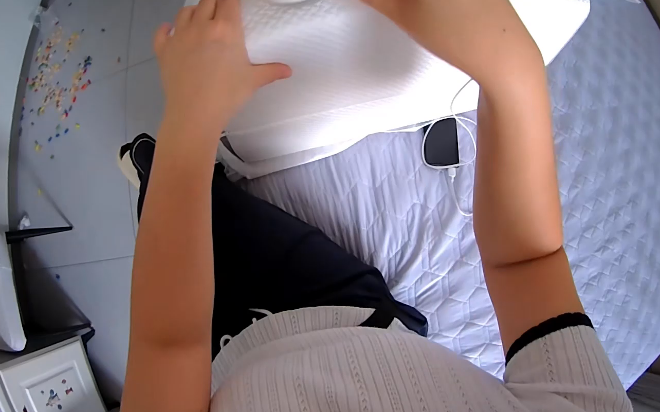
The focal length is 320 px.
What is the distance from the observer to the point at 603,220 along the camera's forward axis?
0.585 metres

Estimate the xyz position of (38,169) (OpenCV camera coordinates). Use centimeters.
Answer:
(-135.6, -14.1, 99.4)

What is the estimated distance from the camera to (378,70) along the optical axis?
0.334 m

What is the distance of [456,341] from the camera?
1.756ft

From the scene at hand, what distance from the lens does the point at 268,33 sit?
0.780 feet

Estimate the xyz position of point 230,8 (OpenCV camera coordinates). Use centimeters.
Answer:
(-8.5, -17.0, 22.4)

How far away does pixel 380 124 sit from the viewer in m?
0.548

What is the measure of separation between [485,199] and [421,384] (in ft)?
0.511

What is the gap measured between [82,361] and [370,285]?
47.34 inches

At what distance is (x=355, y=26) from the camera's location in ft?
0.842

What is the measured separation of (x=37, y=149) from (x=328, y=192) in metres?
1.475

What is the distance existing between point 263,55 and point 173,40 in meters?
0.082

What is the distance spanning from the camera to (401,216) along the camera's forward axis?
0.549 m

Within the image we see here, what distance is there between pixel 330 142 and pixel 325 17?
31.1cm

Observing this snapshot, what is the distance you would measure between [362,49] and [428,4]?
168 millimetres

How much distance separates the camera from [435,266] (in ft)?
1.796

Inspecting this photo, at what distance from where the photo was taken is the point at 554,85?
1.993 ft

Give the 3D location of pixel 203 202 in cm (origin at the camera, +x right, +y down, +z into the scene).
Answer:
(-10.5, -0.2, 24.9)
